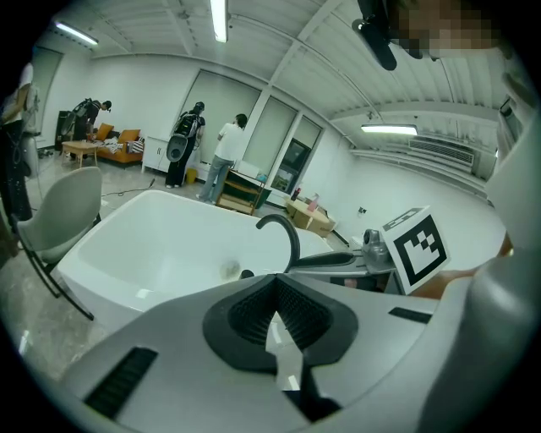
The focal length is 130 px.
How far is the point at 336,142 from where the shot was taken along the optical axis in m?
3.178

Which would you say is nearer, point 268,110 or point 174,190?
point 174,190

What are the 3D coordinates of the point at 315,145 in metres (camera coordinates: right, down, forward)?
(1.204, -1.924, 3.166)

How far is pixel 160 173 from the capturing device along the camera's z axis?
2121 millimetres

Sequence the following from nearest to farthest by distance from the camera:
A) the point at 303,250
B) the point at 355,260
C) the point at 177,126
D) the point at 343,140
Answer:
the point at 355,260 < the point at 303,250 < the point at 177,126 < the point at 343,140

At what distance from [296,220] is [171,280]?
271.3 centimetres

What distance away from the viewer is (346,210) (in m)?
3.524

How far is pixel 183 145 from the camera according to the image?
1.641m

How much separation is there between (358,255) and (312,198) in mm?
3754

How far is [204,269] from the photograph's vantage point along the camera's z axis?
32.71 inches

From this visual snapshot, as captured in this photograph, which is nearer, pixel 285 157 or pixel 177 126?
pixel 177 126

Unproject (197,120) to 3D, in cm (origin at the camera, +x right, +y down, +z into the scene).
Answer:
(-124.2, -157.2, 166.1)

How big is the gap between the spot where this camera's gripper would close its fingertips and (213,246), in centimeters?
91.9

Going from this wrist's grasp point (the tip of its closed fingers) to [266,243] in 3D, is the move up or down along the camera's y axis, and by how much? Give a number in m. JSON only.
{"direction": "down", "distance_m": 0.193}

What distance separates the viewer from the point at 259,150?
2.951 m

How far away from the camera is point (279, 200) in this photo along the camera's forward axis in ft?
11.909

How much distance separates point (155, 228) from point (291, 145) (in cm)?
334.8

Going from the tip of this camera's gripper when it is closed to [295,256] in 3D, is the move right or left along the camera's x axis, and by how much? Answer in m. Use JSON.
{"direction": "right", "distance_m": 0.050}

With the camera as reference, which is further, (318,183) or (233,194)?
(318,183)

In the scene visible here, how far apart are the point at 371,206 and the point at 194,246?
12.426 ft

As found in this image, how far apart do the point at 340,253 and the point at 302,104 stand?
376.8cm

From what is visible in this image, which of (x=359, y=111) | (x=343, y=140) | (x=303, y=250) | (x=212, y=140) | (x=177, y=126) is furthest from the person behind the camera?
(x=343, y=140)

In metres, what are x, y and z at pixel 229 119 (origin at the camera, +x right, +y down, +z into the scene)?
(-0.973, -2.182, 2.451)

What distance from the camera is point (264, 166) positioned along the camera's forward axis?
123.99 inches

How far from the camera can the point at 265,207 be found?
10.306ft

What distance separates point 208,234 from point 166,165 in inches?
88.96

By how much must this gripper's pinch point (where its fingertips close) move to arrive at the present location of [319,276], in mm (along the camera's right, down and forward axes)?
(48, 20, 29)
